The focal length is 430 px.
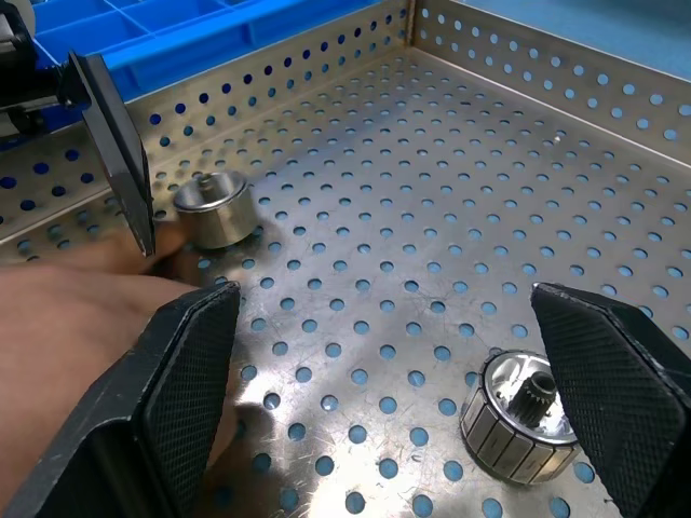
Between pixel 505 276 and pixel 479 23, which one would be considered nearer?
pixel 505 276

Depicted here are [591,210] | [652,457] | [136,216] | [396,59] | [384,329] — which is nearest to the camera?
[652,457]

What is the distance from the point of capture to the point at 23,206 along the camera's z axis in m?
0.212

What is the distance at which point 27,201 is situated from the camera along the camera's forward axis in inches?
8.36

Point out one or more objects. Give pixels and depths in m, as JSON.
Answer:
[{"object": "roller", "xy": [215, 206], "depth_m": 0.186}]

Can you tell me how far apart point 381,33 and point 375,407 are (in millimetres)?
268

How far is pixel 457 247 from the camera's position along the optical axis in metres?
0.205

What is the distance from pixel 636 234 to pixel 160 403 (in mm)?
225

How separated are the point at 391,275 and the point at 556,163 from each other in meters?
0.126

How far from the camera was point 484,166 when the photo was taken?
0.792 ft

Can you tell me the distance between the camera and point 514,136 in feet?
0.837

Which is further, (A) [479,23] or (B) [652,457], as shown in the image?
(A) [479,23]

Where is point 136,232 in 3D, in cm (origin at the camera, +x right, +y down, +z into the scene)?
(-7.0, -1.0, 14.8)

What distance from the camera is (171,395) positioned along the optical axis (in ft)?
0.213

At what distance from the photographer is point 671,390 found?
0.061 metres

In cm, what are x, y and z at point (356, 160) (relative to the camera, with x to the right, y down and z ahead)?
(1.0, -5.8, 24.6)

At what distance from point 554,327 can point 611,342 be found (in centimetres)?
2.0

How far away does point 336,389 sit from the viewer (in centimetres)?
16.2
